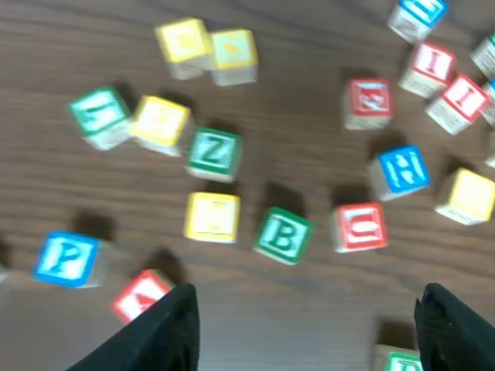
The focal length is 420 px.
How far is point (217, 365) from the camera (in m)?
0.278
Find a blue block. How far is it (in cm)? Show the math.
Pixel: (68, 254)
Edges: (40, 251), (93, 267)
Span in pixels = √((93 − 40)² + (267 − 251)²) = 55 px
Actual span ≈ 3.4 cm
Distance from the camera = focal length × actual span / span in pixels = 420 × 3.4 / 55 = 26.0 cm
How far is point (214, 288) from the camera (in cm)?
29.0
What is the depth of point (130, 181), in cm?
30.3
